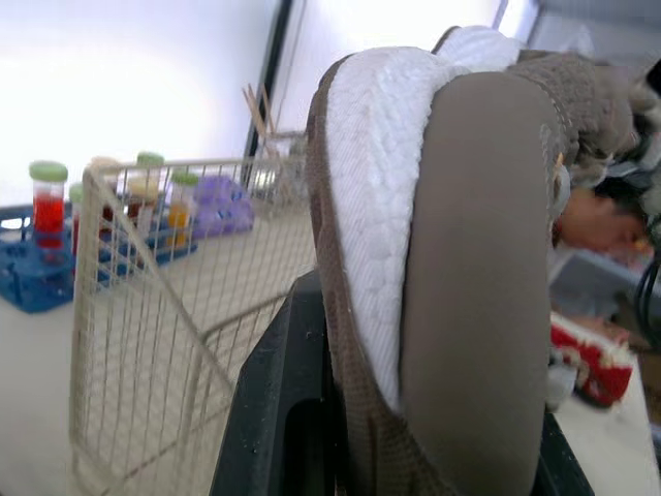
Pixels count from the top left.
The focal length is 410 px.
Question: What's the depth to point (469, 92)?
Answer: Looking through the camera, point (469, 92) is about 64 mm away.

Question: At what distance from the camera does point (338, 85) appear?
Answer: Point (338, 85) has a depth from the camera of 64 mm.

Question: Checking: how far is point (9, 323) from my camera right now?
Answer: Point (9, 323) lies at roughly 368 mm from the camera.

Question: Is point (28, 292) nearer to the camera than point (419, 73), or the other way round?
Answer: From the camera's viewpoint, the closer of point (419, 73) and point (28, 292) is point (419, 73).

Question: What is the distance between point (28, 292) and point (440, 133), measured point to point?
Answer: Taking depth into account, point (28, 292) and point (440, 133) are 451 mm apart.

